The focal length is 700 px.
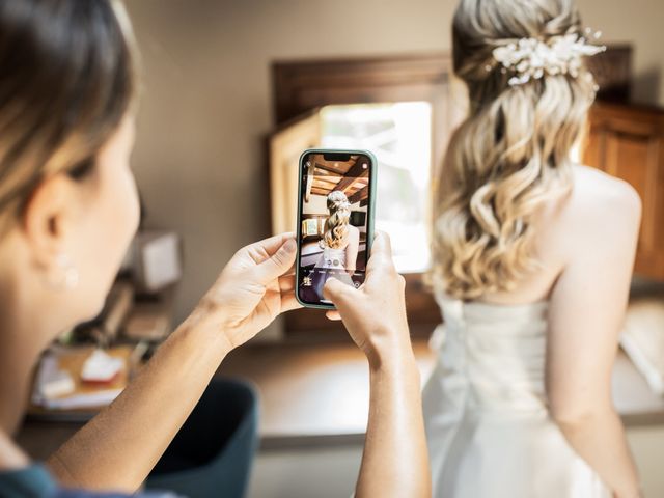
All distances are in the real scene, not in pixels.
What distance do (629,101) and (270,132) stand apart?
1.38 metres

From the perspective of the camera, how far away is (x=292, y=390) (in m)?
2.51

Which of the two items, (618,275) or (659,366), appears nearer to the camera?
(618,275)

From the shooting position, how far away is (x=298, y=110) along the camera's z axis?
8.86 feet

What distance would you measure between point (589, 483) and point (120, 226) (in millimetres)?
1149

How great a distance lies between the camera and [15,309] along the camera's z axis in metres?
0.51

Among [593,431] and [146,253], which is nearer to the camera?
[593,431]

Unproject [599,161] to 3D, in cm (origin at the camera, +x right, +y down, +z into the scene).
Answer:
(100, -33, 263)

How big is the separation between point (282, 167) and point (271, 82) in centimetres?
43

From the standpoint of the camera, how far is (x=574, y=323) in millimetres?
1234

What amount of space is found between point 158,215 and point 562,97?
1854 millimetres

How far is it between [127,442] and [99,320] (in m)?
1.52

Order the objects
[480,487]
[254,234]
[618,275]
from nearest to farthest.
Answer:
[618,275] → [480,487] → [254,234]

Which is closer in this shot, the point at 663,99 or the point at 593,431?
the point at 593,431

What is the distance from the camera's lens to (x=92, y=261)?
56 centimetres

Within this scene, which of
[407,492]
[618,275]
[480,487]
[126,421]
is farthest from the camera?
[480,487]

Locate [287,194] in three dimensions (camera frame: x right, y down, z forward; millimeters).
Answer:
(-155, -192, 2480)

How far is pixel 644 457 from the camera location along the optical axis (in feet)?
7.86

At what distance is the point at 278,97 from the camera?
2682mm

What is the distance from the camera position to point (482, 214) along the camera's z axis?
4.42 ft

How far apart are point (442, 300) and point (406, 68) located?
1.37 m

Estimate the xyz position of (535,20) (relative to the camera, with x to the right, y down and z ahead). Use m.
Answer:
(0.36, -0.41, 1.26)

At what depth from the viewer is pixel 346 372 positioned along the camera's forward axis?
2623 millimetres
